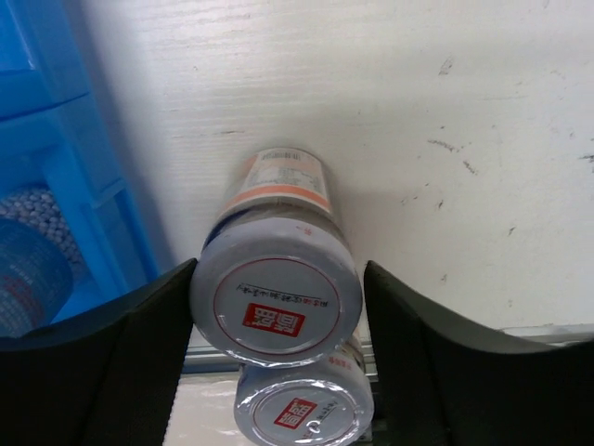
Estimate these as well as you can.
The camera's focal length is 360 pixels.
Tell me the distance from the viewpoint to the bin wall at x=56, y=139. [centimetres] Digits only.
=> 13.1
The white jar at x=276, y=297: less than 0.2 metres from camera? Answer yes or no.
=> yes
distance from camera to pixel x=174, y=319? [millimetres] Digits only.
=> 120
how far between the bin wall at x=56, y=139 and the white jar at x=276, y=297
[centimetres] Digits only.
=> 9.8
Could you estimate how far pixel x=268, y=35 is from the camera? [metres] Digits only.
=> 0.169
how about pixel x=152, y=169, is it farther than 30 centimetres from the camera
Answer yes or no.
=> no
